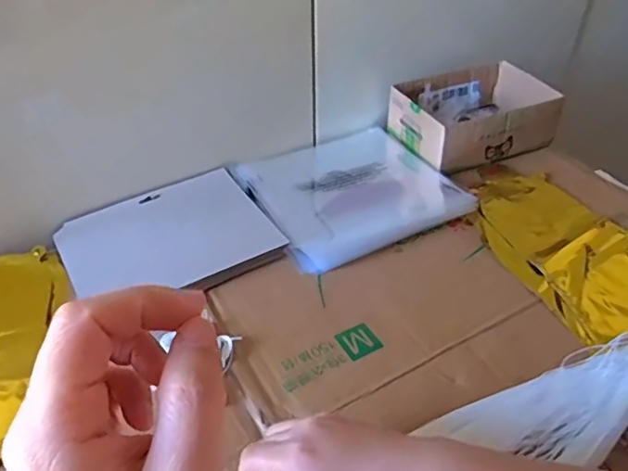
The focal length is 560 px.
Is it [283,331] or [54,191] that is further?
[54,191]

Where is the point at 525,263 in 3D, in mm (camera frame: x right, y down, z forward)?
(223, 30, 593)

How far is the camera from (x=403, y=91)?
0.750 metres

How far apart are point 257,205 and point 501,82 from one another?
1.353 ft

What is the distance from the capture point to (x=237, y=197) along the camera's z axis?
0.659m

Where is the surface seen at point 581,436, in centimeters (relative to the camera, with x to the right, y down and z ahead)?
(21.1, 15.8, 44.3)

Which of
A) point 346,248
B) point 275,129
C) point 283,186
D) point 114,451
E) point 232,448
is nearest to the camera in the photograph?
point 114,451

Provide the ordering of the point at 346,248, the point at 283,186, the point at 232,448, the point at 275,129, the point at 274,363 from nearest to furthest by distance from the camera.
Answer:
1. the point at 232,448
2. the point at 274,363
3. the point at 346,248
4. the point at 283,186
5. the point at 275,129

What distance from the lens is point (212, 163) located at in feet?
2.461

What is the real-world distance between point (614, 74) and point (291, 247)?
1104 mm

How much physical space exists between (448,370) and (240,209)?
11.60 inches

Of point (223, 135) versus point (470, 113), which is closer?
point (223, 135)

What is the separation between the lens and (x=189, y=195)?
26.37 inches

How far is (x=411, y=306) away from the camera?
553mm

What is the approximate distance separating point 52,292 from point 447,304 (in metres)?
0.398

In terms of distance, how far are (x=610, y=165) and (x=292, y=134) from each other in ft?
3.605

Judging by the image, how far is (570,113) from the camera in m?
1.471

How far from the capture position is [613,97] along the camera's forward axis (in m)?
1.362

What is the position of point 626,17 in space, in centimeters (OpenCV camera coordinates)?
(68.6, -47.9, 123.3)

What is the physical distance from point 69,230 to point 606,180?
0.654 m

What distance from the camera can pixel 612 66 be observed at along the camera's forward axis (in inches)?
51.93

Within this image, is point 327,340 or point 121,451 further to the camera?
point 327,340

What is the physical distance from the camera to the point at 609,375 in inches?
18.58
